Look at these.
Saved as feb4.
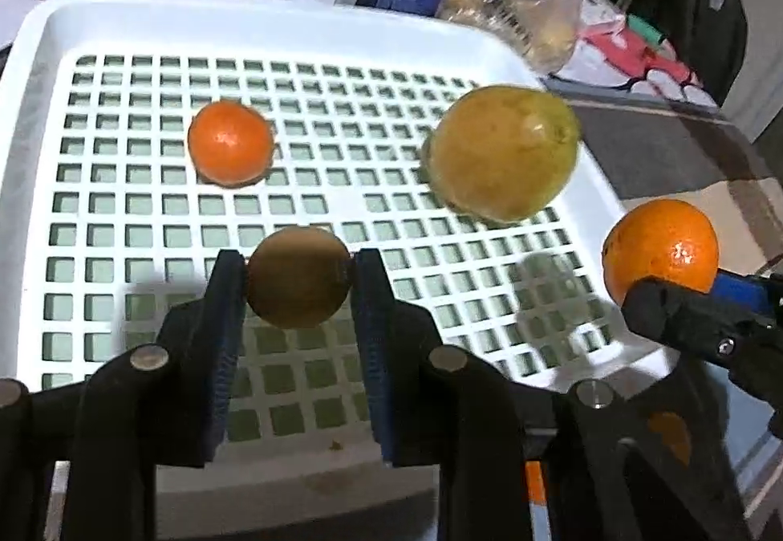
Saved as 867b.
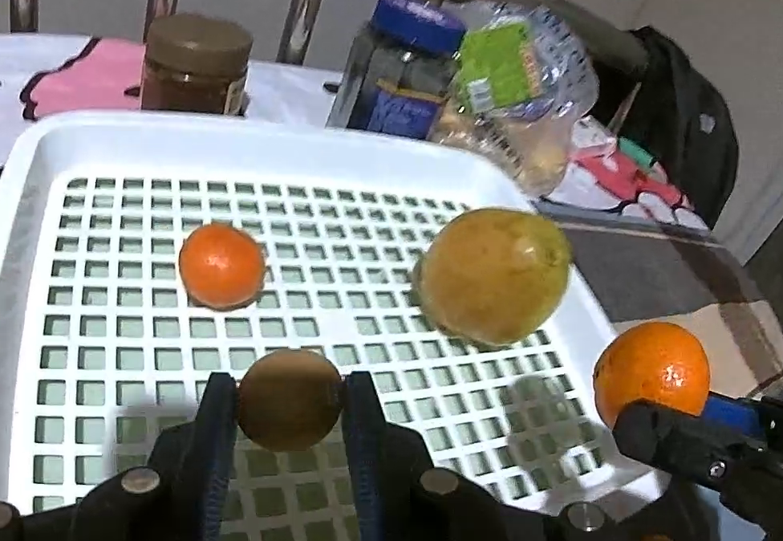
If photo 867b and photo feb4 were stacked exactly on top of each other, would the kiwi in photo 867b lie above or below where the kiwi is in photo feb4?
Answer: below
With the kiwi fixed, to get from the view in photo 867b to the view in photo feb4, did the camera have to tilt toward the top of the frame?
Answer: no
